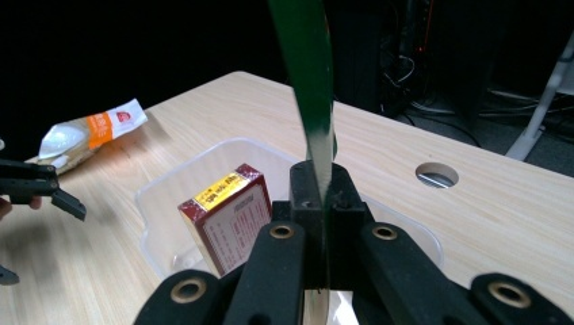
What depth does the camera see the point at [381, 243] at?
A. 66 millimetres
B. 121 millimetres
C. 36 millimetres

A

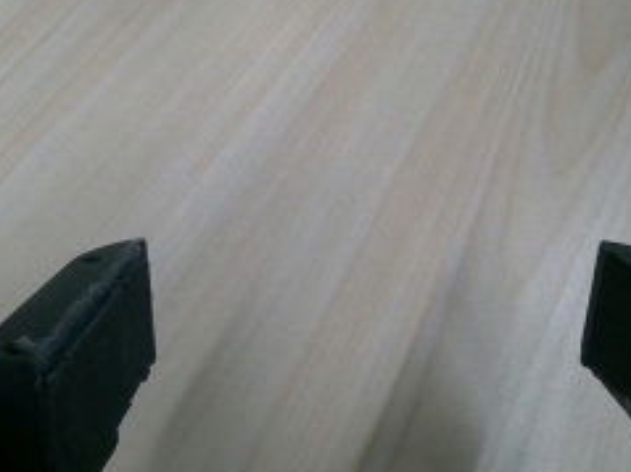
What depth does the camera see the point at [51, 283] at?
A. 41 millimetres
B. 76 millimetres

B

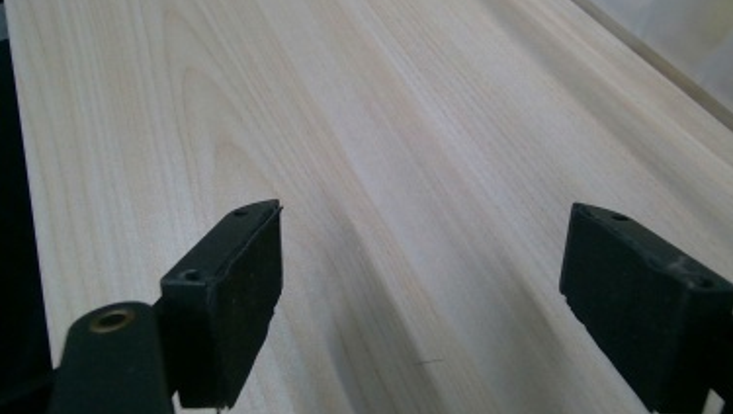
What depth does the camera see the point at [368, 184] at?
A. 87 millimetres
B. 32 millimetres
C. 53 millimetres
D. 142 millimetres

D

